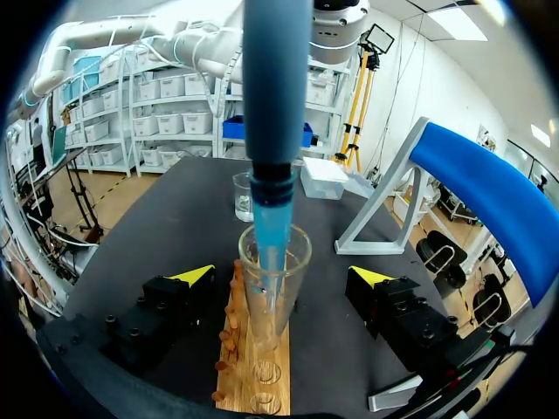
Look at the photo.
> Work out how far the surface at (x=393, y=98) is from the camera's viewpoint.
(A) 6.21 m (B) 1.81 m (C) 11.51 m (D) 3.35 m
(B) 1.81 m
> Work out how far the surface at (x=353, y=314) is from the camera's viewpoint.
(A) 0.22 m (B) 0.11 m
(A) 0.22 m
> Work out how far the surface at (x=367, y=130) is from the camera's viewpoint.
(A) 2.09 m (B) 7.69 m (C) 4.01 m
(A) 2.09 m
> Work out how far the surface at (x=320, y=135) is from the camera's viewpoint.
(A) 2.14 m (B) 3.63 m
(A) 2.14 m
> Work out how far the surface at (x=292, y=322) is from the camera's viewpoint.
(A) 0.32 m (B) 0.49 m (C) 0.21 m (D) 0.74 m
(C) 0.21 m
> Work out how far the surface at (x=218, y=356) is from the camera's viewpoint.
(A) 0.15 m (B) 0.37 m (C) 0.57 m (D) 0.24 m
(A) 0.15 m
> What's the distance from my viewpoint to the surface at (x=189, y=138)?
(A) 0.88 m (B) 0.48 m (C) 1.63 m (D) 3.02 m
(C) 1.63 m
